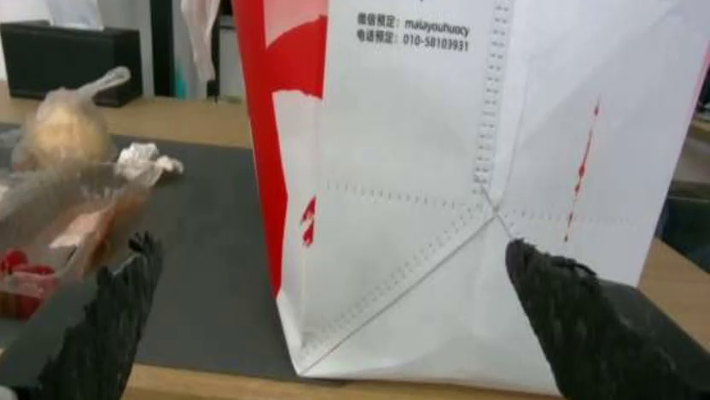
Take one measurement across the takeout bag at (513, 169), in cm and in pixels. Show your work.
True size ≈ 23.8 cm
Opposite edges: (256, 169), (674, 169)
Apparent size = 674 - 256 = 418 px
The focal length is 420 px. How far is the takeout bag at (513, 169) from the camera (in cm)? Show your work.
Depth = focal length * true size / apparent size = 420 * 23.8 / 418 = 23.9 cm
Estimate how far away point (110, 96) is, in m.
0.743
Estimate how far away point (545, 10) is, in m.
0.200
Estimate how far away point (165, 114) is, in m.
0.711
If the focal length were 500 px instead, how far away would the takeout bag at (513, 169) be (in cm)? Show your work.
Depth = focal length * true size / apparent size = 500 * 23.8 / 418 = 28.5 cm
